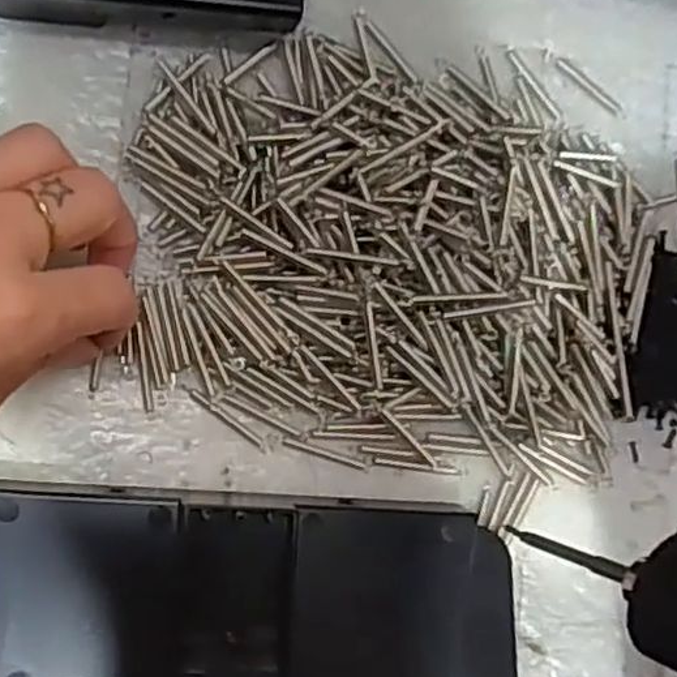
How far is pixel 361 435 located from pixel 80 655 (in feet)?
0.41

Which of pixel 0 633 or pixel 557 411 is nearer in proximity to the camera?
pixel 0 633

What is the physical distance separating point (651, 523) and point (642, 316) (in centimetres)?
7.8

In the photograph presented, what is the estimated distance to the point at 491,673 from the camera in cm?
29.4

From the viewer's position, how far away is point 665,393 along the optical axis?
0.34m

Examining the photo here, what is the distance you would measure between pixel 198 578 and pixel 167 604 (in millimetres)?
14

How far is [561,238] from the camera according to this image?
32.4cm

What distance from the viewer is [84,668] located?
245 millimetres

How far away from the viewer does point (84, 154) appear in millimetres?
289

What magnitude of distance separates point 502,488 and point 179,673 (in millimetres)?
137

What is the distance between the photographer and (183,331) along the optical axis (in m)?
0.28

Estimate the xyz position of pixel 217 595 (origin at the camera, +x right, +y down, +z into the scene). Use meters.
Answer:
(-0.040, 0.086, 0.264)

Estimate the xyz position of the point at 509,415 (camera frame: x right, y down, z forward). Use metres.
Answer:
(0.059, 0.030, 0.315)

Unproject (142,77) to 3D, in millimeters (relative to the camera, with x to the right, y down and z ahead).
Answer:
(-72, -92, 302)

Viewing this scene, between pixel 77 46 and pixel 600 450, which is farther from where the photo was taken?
pixel 600 450

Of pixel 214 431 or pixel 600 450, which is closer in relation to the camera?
pixel 214 431

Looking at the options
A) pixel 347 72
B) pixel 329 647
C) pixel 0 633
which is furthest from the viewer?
pixel 347 72

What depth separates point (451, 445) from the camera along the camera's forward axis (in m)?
0.31

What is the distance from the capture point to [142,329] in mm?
282

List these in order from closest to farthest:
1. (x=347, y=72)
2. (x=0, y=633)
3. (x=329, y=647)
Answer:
1. (x=0, y=633)
2. (x=329, y=647)
3. (x=347, y=72)

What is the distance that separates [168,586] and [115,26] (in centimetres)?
19.8

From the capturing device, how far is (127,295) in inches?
9.51

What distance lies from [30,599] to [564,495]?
0.20 metres
